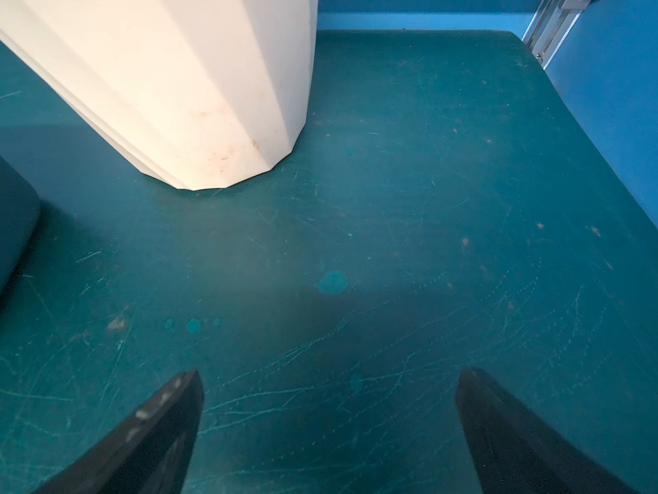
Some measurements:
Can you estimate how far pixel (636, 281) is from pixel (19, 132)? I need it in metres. Around 0.511 metres
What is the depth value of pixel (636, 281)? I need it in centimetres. Around 19.6 centimetres
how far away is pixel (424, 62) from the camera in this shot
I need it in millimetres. Around 324 millimetres
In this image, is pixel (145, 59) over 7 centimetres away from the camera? Yes
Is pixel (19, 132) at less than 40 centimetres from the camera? Yes
